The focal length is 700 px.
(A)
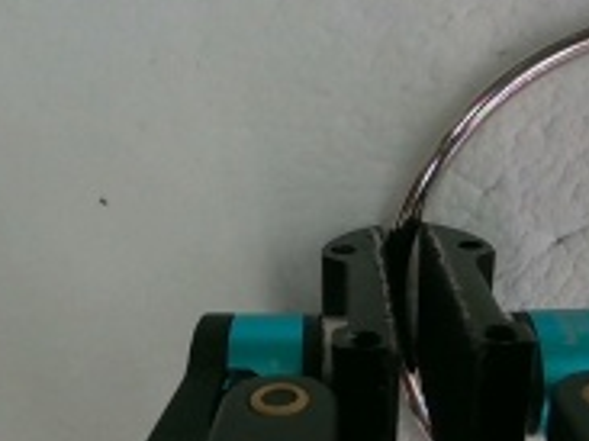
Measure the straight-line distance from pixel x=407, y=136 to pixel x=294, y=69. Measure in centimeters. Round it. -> About 2 cm.
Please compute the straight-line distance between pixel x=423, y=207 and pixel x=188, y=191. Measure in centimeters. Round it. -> Straight line: 3 cm.
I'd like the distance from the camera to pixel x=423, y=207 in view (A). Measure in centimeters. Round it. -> Looks like 10 cm.
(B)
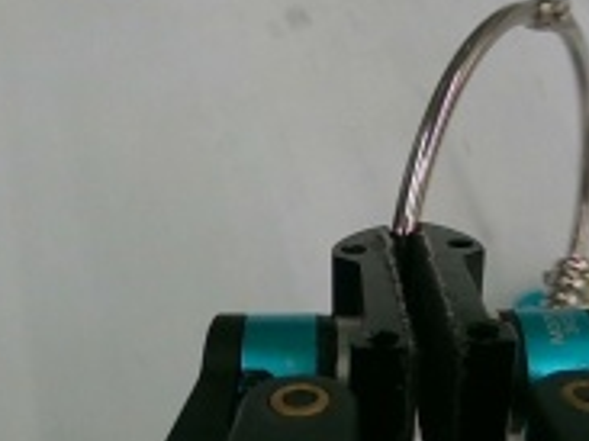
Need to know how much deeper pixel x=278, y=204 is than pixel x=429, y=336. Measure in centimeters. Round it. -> My estimate is 14 cm.
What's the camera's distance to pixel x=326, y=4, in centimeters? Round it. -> Roughly 26 cm from the viewpoint.
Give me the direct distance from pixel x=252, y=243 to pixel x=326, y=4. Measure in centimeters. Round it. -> The distance is about 10 cm.
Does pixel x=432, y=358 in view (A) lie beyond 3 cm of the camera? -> Yes.
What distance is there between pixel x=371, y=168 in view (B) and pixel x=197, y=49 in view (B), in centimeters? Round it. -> Around 8 cm, point to point.
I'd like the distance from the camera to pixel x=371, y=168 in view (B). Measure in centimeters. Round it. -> About 23 cm from the camera.
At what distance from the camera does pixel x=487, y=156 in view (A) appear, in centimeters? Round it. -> 10 cm, roughly.
